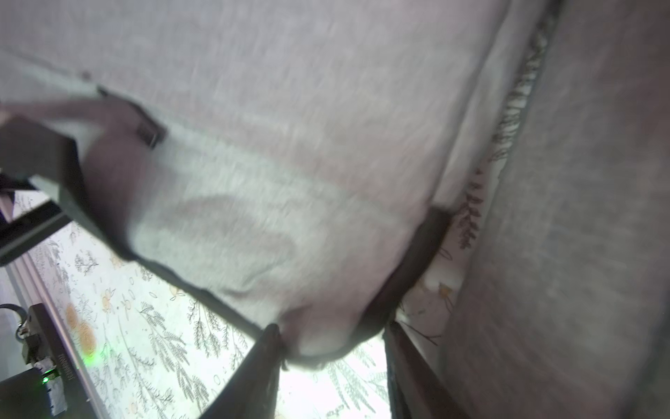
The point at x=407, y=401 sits 6.8 cm from the camera.
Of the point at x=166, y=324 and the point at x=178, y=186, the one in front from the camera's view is the point at x=178, y=186.
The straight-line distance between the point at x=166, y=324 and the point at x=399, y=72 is 22.5 cm.
